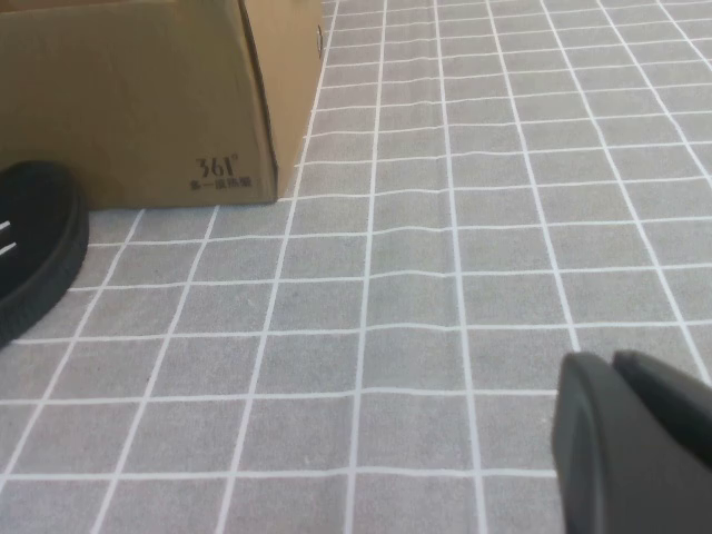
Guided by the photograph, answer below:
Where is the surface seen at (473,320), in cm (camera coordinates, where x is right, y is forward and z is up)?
(6.1, 32.2, -2.2)

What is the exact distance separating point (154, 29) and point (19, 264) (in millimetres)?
140

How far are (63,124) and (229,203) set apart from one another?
3.99 inches

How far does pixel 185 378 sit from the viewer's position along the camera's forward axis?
0.310 m

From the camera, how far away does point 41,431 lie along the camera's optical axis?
0.295 metres

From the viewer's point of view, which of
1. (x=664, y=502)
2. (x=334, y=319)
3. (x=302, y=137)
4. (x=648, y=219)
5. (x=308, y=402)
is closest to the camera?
(x=664, y=502)

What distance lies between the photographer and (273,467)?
0.270 metres

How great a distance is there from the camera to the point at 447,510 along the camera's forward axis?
25.0cm

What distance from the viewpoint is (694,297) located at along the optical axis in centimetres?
32.2

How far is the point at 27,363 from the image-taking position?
0.327m

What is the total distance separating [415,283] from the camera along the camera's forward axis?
34.6cm

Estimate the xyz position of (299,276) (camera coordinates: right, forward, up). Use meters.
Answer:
(-0.025, 0.358, -0.001)

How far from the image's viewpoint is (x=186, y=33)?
13.23 inches

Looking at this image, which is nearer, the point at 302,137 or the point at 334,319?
the point at 334,319

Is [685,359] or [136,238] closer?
[685,359]

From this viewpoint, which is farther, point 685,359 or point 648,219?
point 648,219

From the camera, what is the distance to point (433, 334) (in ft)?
1.042

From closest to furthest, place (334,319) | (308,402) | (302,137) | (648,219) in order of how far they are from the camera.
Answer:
(308,402), (334,319), (648,219), (302,137)

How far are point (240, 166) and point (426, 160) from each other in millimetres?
122

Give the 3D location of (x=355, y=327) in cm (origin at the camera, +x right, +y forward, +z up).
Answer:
(0.4, 32.5, -2.6)

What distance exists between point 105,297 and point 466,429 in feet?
0.668

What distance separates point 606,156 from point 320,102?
8.22 inches

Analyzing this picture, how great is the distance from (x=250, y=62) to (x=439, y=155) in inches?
5.80
